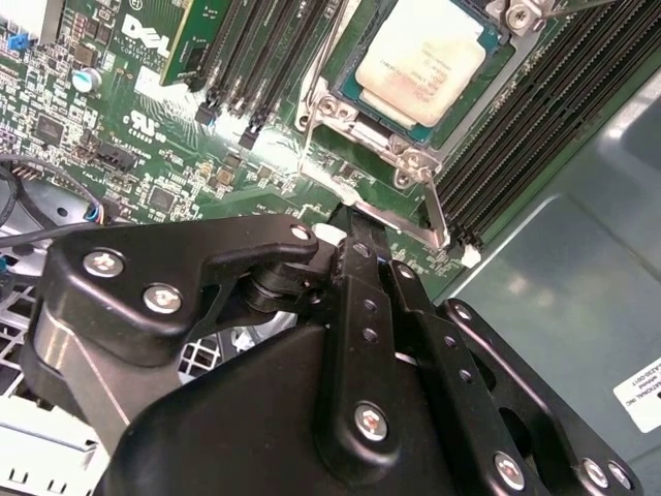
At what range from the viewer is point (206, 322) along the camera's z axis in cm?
9.4

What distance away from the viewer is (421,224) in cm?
21.3

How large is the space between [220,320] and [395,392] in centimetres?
4.7

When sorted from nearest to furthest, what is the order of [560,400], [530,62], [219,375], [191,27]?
[219,375]
[560,400]
[191,27]
[530,62]

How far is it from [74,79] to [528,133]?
0.202 m

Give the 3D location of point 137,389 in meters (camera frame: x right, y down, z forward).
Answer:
(-0.030, 0.023, 0.065)

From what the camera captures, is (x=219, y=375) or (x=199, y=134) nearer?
(x=219, y=375)

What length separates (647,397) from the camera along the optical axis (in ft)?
0.412

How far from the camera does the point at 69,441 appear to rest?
19.4 centimetres

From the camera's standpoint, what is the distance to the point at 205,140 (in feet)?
0.637

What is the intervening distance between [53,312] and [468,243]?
0.608 feet

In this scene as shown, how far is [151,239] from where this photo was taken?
8.2 cm

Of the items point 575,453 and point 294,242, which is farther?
point 294,242

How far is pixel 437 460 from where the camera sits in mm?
70

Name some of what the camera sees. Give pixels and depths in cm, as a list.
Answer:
- thin metal locking lever [434,207]: 19.4 cm
- cpu cover [364,116]: 18.3 cm

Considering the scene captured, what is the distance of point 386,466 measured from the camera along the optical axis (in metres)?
0.059

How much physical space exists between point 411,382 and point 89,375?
60mm

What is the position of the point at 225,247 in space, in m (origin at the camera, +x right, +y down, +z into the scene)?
(-0.023, 0.000, 0.092)
